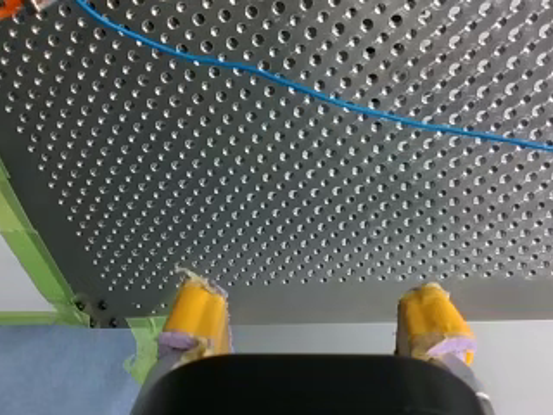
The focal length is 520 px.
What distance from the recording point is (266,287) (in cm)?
55.2

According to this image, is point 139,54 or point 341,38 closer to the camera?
point 341,38

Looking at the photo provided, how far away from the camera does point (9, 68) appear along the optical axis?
17.38 inches

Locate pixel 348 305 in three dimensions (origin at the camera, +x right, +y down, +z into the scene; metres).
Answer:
(0.076, 0.104, 0.548)

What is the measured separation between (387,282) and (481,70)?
0.230m

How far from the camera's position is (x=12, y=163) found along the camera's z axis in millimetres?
504

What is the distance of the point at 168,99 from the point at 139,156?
68 millimetres

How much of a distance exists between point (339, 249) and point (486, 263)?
0.139m

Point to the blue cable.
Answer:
[386, 114]

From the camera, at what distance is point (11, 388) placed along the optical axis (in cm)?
79.3

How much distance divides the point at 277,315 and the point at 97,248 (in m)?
0.204

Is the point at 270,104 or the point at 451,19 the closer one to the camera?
the point at 451,19

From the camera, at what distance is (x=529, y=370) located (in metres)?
0.888

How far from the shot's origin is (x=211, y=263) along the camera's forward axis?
54.3 cm

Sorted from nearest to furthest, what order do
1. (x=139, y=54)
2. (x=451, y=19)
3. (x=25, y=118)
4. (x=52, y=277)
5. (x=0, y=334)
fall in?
(x=451, y=19)
(x=139, y=54)
(x=25, y=118)
(x=52, y=277)
(x=0, y=334)

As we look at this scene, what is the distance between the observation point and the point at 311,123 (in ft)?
1.392

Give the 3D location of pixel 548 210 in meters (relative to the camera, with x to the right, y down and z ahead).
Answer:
(0.232, 0.002, 0.434)

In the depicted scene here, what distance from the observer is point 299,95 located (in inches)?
16.16
